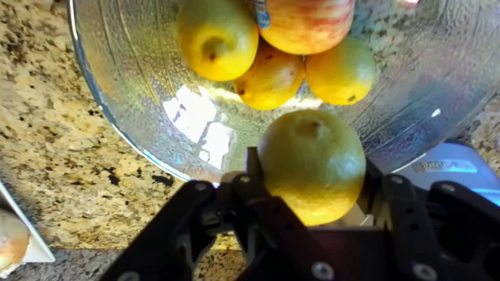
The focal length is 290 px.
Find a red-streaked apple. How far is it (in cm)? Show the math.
Position in the image: (307, 24)
Opposite edges: (258, 27), (350, 27)
Apparent size = 350 - 258 = 92 px
Real size ~ 6.3 cm
Distance from the camera = focal length * real size / apparent size = 290 * 6.3 / 92 = 19.9 cm
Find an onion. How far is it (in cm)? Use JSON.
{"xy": [11, 236], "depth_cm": 36.1}
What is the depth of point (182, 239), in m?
0.091
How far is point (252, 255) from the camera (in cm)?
10.6
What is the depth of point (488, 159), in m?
0.433
